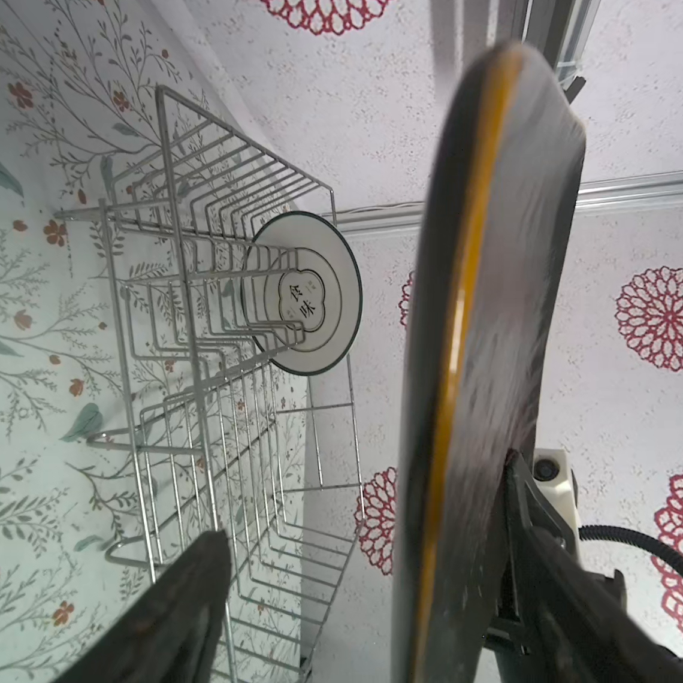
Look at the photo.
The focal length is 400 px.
Operator: How far is the round white plate seen at (x=317, y=296) from the end effector fingertips? Use cm. Round it. Say it as you would aloud.
Robot: Forty centimetres.
Operator: What distance separates the dish rack seen at (x=225, y=418) from the camera? Use cm. Round it. Say it as you would aloud.
Robot: Forty-seven centimetres.
Operator: Checking alignment with the dish rack seen at (x=225, y=418): does the arm go left or right?
Robot: Left.
